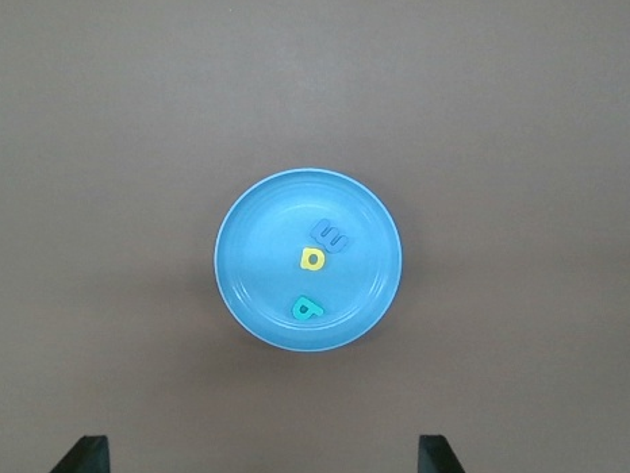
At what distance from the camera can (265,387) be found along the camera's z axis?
59.6 centimetres

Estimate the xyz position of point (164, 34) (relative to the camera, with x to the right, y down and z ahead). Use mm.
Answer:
(-155, -207, 535)

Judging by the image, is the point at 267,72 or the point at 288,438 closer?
the point at 267,72

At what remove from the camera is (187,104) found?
547mm

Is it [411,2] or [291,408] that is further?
[291,408]

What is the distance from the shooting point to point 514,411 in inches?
24.20

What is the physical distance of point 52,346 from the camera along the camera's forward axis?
0.577 meters

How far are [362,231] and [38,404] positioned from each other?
42.1 centimetres

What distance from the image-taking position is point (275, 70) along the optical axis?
546 mm

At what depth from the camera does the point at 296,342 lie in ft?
1.866

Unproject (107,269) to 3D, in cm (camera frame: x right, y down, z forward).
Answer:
(-22.8, 3.7, 56.8)

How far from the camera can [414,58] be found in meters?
0.551

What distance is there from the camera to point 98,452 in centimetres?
13.8

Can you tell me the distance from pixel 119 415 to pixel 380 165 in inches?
16.17

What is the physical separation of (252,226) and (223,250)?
0.040 meters

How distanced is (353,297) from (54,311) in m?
0.333

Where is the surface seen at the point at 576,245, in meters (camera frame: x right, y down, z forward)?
(0.291, 0.010, 0.589)

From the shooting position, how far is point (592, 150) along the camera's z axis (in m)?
0.574

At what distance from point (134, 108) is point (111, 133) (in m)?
0.036

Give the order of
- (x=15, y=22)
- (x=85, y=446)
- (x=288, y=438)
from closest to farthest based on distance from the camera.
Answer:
1. (x=85, y=446)
2. (x=15, y=22)
3. (x=288, y=438)

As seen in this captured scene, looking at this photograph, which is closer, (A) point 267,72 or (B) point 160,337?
(A) point 267,72

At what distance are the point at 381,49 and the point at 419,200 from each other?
0.163 m

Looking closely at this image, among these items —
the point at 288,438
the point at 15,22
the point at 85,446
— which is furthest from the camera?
the point at 288,438
